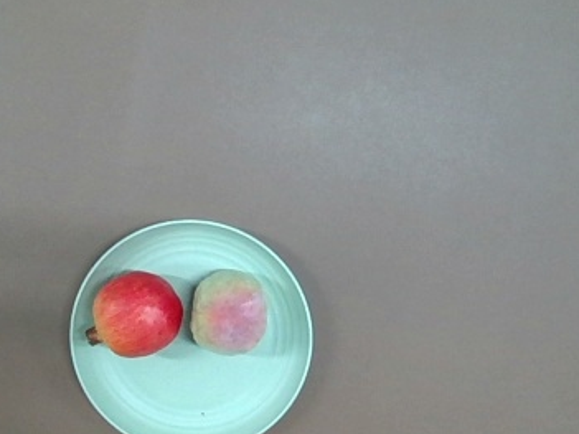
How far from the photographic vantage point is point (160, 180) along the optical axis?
23.35 inches

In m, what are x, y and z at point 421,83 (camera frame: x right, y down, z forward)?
(0.119, -0.120, 0.600)

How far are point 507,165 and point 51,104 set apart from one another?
1.386ft

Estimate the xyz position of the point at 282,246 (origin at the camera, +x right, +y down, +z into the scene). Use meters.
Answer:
(-0.007, 0.029, 0.605)

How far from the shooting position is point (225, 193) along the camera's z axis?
59.8cm

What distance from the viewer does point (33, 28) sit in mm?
576

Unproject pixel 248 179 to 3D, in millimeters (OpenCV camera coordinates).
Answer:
(-39, -34, 598)

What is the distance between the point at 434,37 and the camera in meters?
0.598

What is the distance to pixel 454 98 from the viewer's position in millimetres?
603

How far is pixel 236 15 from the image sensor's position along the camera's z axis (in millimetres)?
586

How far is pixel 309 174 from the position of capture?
0.601 metres

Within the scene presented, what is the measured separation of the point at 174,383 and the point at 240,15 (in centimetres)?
34.5

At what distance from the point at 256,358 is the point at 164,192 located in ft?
0.590

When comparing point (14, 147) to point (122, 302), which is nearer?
point (122, 302)

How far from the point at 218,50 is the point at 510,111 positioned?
272mm

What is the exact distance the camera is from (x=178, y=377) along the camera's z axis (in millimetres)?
598

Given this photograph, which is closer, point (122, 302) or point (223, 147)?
point (122, 302)

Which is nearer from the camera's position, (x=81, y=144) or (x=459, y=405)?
(x=81, y=144)

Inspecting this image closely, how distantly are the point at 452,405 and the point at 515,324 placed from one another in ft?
0.328

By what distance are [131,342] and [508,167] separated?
1.243 feet

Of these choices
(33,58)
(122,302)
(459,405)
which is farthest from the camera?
(459,405)

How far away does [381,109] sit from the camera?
600mm

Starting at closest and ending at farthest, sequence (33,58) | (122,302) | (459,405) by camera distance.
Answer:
1. (122,302)
2. (33,58)
3. (459,405)
